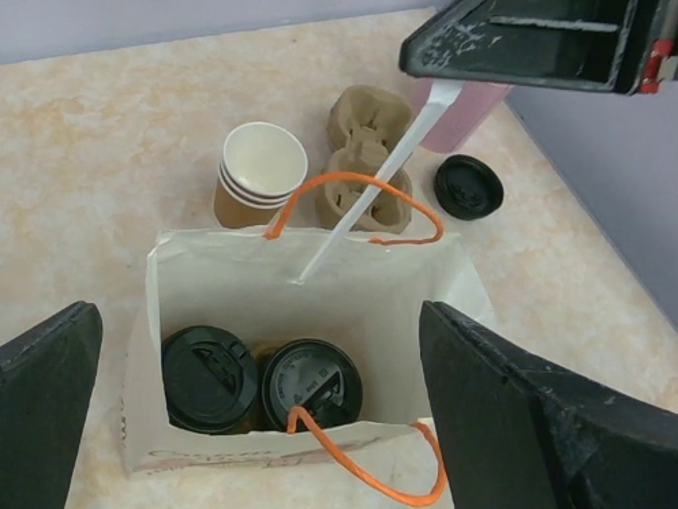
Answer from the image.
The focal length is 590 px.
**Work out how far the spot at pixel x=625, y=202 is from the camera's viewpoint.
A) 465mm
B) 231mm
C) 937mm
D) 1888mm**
C)

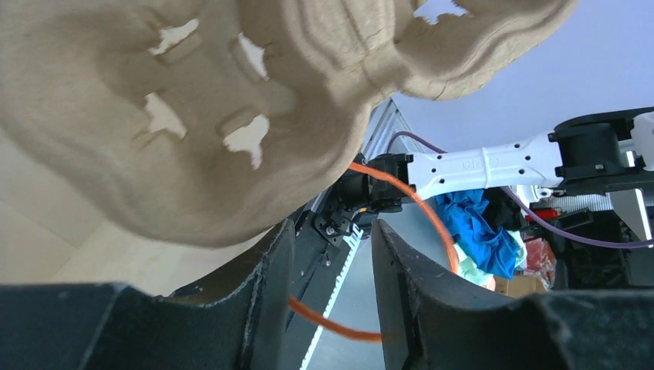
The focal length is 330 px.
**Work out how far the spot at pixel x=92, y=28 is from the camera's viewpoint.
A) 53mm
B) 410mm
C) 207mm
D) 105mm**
D)

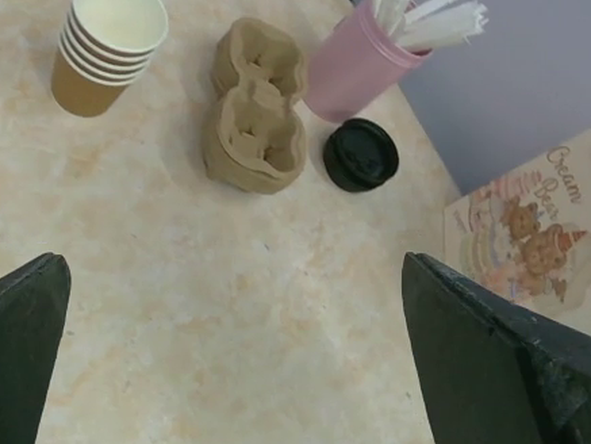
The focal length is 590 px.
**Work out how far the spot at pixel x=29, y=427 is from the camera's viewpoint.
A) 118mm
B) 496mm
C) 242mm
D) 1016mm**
A)

